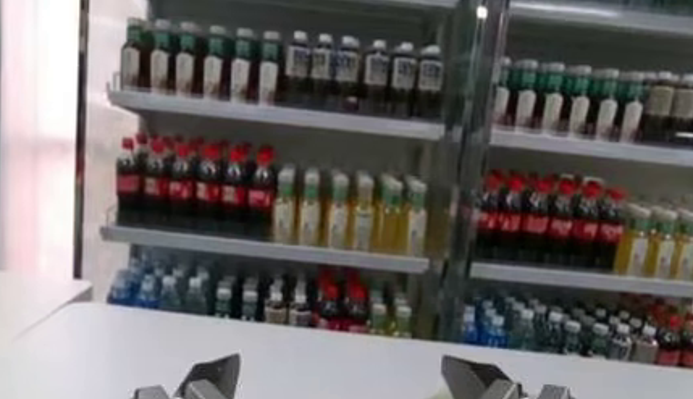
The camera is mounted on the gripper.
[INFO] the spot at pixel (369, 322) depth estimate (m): 1.49
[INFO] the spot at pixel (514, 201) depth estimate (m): 1.49
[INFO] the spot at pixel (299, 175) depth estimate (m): 1.50
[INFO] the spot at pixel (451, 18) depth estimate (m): 1.51
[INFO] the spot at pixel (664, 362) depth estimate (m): 1.53
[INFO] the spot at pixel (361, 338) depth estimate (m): 0.63
